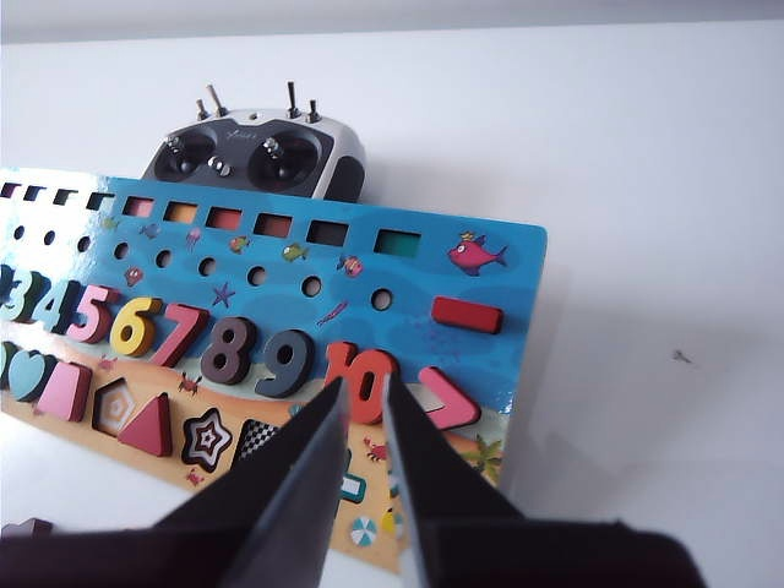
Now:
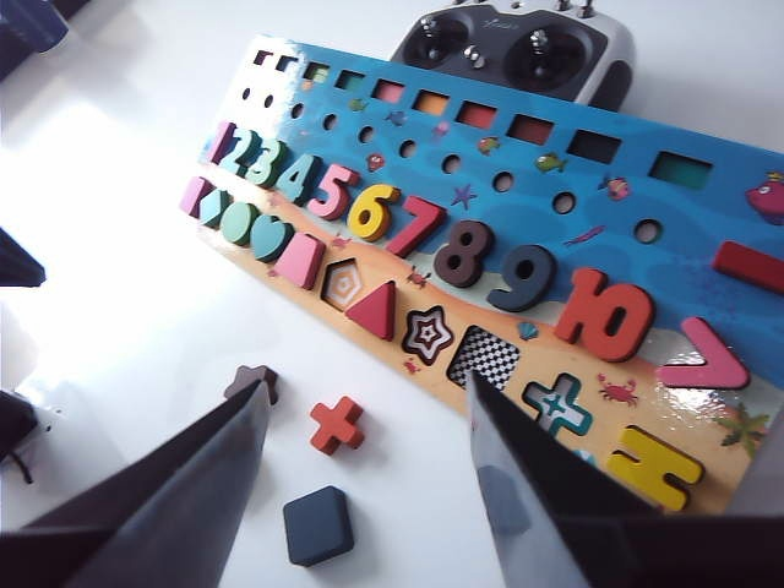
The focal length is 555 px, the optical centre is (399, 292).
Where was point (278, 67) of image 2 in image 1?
[26, 198]
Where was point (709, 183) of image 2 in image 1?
[420, 250]
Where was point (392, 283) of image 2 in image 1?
[164, 395]
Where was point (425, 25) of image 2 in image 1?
[169, 142]
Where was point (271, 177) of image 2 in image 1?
[26, 309]
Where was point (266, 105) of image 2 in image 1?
[16, 237]
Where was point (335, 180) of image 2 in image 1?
[92, 301]
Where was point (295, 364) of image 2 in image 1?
[71, 507]
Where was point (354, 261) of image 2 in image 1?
[123, 380]
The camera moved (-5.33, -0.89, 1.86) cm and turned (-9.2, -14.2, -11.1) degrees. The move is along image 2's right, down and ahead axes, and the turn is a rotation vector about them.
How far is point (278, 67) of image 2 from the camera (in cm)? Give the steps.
Match in image 1: (26, 198)
Lens distortion: small
Without the rotation = (26, 198) rotated by (9.2, 14.2, 11.1) degrees = (218, 67)
Disparity in x = 218 - 278 = -60 px
Pixels from centre = 218 - 399 = -181 px
Depth = (focal length * move right - pixels from centre * move ahead) / disparity = (555 * (-5.33) - (-181) * 1.86) / (-60) = (-2958.15 - (-336.66)) / (-60) = -2621.49 / (-60) = 43.7 cm
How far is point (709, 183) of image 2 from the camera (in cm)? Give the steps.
Match in image 1: (420, 250)
Lens distortion: small
Without the rotation = (420, 250) rotated by (9.2, 14.2, 11.1) degrees = (581, 174)
Disparity in x = 581 - 709 = -128 px
Pixels from centre = 581 - 399 = 182 px
Depth = (focal length * move right - pixels from centre * move ahead) / disparity = (555 * (-5.33) - 182 * 1.86) / (-128) = (-2958.15 - 338.52) / (-128) = -3296.67 / (-128) = 25.8 cm
